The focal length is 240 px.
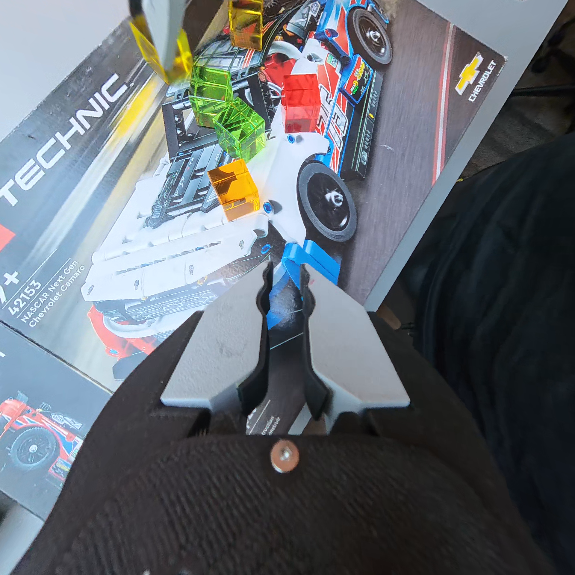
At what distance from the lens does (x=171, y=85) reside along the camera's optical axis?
17.9 cm

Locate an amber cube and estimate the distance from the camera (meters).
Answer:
(246, 25), 0.177 meters

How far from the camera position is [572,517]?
0.124m

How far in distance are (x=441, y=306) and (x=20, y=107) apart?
1.451ft

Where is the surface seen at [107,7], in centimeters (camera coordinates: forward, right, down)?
(24.3, -18.2, -28.3)

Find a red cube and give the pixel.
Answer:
[301,104]

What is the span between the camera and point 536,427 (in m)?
0.140

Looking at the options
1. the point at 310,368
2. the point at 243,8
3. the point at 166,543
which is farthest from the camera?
the point at 243,8

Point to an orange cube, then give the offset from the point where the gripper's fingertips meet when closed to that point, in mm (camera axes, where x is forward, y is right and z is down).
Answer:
[233, 190], offset (0, -34, -47)

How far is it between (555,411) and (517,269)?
0.298ft

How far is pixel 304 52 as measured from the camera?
194 millimetres

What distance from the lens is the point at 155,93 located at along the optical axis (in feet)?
0.578

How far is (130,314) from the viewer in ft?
0.510

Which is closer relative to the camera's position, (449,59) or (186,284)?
(186,284)

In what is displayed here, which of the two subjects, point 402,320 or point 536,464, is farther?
point 402,320

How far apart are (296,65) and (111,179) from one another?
0.167m

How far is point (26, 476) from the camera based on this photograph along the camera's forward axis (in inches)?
5.29

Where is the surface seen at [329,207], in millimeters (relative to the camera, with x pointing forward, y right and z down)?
(179, 31, -60)

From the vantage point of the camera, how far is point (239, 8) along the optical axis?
6.68 inches

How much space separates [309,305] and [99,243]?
0.149 meters

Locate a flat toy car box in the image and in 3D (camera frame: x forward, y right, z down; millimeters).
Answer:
[404,124], at (193, 94, -130)
